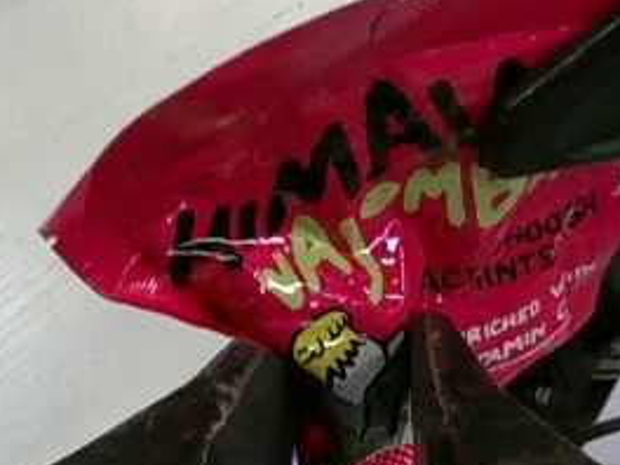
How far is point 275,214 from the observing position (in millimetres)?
121

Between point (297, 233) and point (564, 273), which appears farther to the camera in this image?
point (564, 273)

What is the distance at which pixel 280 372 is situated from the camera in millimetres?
129

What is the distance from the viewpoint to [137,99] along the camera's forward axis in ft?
1.06

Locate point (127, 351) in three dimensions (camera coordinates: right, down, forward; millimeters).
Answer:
(-60, 40, 315)

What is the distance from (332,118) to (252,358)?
32 millimetres

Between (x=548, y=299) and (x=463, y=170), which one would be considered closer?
(x=463, y=170)

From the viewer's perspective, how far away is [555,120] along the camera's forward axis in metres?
0.12

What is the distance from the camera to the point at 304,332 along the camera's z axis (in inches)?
5.04

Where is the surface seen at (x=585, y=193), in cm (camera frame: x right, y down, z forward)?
(4.5, -0.6, 14.6)

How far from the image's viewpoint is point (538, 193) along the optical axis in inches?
5.44

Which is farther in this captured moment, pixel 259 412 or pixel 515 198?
pixel 515 198

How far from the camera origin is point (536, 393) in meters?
0.50

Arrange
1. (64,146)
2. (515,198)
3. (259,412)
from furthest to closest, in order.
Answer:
(64,146) > (515,198) > (259,412)

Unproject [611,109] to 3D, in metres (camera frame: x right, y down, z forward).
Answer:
(0.040, -0.016, 0.119)

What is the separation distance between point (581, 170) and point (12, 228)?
197 mm

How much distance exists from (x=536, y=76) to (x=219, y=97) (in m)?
0.04

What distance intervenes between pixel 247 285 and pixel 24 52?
0.659 feet

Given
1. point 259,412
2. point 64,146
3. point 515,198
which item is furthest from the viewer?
point 64,146

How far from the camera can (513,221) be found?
138mm

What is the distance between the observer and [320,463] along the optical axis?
13.9cm
